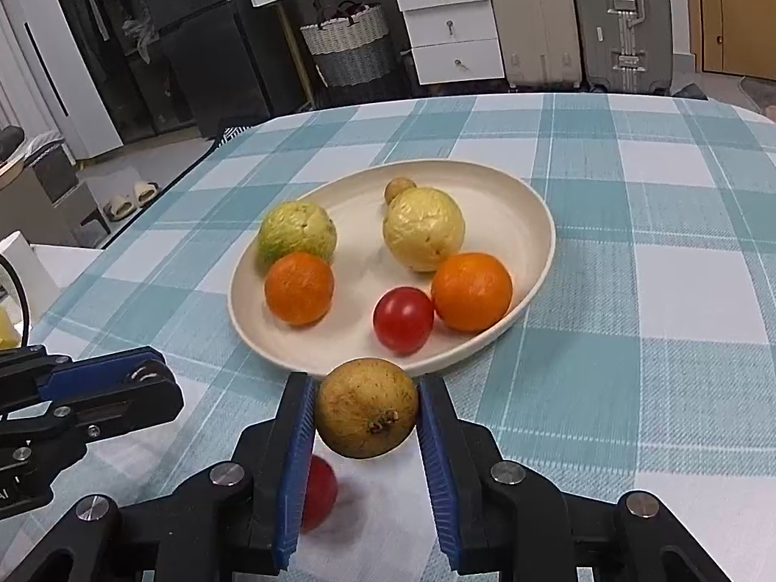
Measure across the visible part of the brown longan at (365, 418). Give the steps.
Real size ≈ 2.6 cm
Edges: (362, 459), (371, 358)
Apparent size = √((371 − 362)² + (459 − 358)²) = 101 px
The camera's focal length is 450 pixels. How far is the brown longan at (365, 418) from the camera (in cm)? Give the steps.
Depth = focal length × real size ÷ apparent size = 450 × 2.6 ÷ 101 = 11.6 cm
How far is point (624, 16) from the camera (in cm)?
112.2
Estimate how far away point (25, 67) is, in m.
2.312
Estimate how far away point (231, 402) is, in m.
0.234
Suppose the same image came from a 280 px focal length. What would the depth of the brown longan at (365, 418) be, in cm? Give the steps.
Depth = focal length × real size ÷ apparent size = 280 × 2.6 ÷ 101 = 7.2 cm
